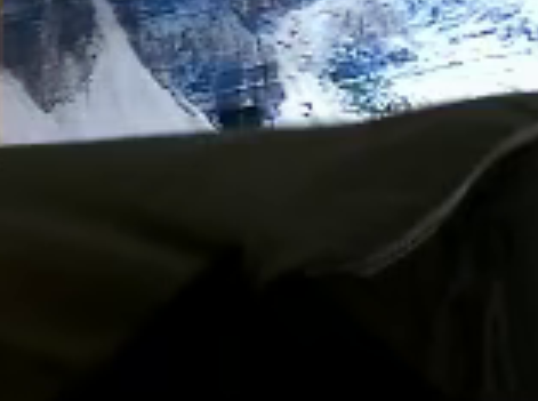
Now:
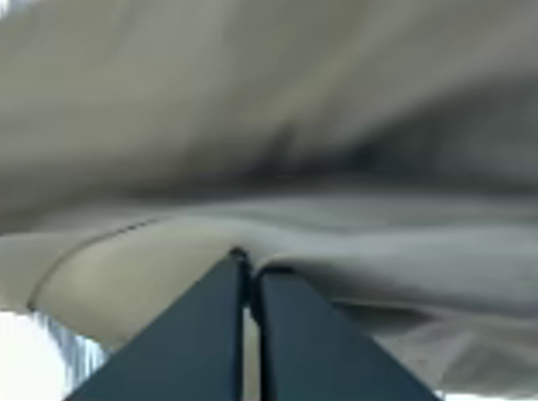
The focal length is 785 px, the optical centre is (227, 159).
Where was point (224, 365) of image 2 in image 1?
on the gripper
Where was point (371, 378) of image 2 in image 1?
on the gripper
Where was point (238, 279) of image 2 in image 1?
on the gripper
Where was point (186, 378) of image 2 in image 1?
on the gripper
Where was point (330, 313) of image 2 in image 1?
on the gripper
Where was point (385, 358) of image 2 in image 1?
on the gripper
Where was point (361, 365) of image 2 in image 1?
on the gripper
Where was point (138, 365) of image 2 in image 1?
on the gripper
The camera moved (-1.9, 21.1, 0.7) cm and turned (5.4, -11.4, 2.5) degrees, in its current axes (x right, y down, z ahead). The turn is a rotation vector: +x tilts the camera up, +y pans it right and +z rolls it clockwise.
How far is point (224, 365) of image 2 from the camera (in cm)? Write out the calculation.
Match in image 1: it moves with the camera, so can't triangulate
Depth ≈ 11.1 cm
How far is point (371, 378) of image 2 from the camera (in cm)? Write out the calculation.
Match in image 1: it moves with the camera, so can't triangulate
Depth ≈ 10.8 cm
